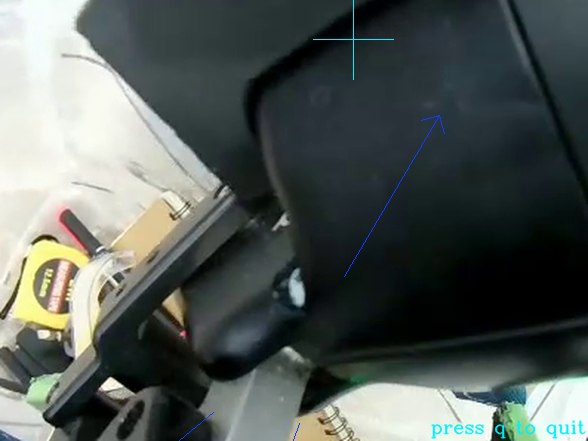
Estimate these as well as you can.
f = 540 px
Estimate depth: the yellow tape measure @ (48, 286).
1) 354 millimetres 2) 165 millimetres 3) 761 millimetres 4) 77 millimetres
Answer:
1
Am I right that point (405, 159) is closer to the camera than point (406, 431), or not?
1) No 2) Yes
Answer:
2
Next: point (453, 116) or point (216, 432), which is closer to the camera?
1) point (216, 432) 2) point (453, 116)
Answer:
2
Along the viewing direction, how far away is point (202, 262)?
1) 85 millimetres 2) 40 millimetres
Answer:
1
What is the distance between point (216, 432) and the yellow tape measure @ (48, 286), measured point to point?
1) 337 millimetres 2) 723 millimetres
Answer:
1
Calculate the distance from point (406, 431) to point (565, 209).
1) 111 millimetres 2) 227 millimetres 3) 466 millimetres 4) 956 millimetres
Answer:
3
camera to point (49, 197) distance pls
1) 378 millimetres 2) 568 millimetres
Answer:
1
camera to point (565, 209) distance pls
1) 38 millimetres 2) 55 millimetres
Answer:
1
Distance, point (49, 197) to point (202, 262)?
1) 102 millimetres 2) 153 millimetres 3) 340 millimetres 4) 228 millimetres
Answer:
3
